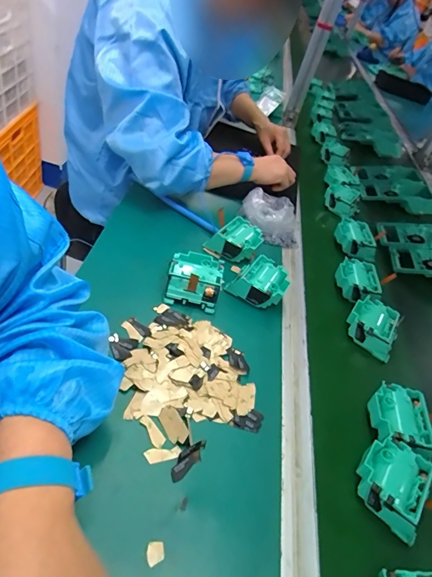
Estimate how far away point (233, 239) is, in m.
0.62
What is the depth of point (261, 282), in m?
0.56
